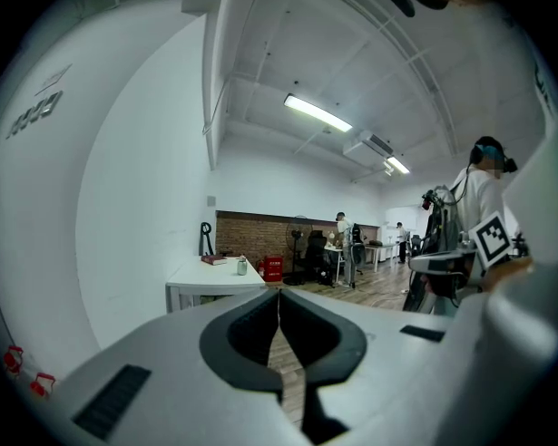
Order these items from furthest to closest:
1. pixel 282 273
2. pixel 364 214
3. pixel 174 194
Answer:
pixel 364 214, pixel 282 273, pixel 174 194

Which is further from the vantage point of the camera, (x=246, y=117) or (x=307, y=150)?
(x=307, y=150)

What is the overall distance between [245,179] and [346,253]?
8.625 feet

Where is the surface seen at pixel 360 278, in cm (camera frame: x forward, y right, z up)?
(307.9, 208.2, -143.2)

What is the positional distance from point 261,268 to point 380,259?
483.9 cm

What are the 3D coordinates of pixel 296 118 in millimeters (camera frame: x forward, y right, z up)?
(2336, 346, 2097)

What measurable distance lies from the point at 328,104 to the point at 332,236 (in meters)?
2.984

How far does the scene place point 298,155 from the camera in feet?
10.944

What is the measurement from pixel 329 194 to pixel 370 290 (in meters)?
2.615

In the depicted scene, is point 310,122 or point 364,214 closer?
point 310,122

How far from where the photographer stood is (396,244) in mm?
4375

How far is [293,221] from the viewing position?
3354 millimetres

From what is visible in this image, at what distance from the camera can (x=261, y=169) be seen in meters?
2.934

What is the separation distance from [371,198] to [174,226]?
5.733 meters

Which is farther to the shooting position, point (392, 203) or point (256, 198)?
point (392, 203)

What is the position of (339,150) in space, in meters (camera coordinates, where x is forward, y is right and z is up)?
(3.258, 1.633, 1.936)

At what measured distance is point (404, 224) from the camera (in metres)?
4.489

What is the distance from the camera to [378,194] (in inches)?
190.51

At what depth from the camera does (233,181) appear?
268.4 centimetres

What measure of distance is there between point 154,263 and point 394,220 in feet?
24.805

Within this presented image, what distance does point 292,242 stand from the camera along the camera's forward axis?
10.956ft

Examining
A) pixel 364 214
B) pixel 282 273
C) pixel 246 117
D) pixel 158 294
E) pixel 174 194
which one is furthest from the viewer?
pixel 364 214

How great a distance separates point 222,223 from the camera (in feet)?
8.924
